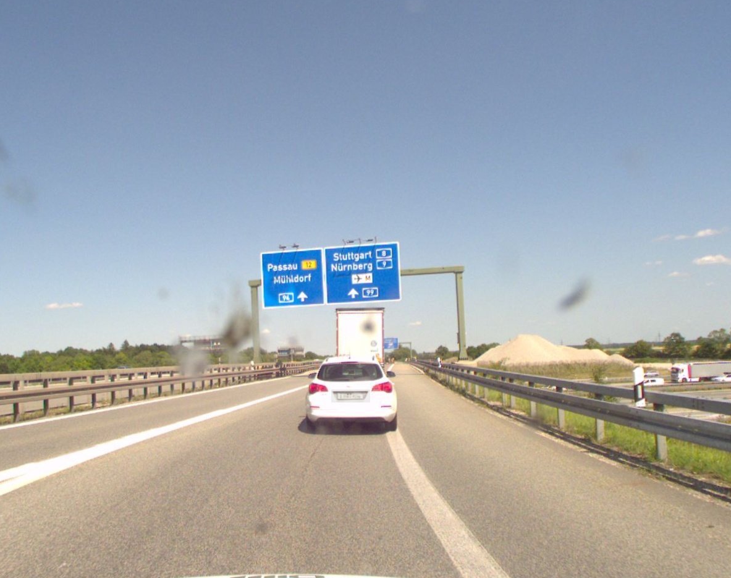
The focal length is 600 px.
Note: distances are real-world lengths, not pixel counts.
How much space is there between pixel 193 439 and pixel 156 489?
3978mm

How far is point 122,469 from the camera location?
7326mm

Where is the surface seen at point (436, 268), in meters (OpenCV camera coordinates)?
(4.64, -1.34, 43.37)

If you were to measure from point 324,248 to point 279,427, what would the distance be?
1264 inches

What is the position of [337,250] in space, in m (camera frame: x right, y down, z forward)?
(-2.26, -2.75, 43.59)

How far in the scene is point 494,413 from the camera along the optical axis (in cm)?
1595

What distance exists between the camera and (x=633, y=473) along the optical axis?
7.95m

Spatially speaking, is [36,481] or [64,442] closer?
[36,481]

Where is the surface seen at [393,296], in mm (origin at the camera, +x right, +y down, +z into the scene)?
(1730, 538, 43079)

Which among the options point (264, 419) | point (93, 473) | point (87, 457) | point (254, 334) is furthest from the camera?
point (254, 334)

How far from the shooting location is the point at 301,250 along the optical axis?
43.7 m

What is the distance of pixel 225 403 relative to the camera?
18455 mm

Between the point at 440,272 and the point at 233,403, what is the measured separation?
87.7 feet

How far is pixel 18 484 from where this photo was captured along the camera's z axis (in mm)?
6242

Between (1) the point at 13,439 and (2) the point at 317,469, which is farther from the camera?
(1) the point at 13,439

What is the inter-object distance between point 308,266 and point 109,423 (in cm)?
3111

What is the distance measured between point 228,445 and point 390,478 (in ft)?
11.8

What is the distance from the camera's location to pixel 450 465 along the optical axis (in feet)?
27.1

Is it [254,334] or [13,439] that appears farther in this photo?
[254,334]

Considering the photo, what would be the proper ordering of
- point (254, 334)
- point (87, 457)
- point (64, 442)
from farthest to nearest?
point (254, 334), point (64, 442), point (87, 457)

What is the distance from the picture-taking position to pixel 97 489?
19.8 ft

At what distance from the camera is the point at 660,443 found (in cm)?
906

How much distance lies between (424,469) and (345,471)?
3.40 feet
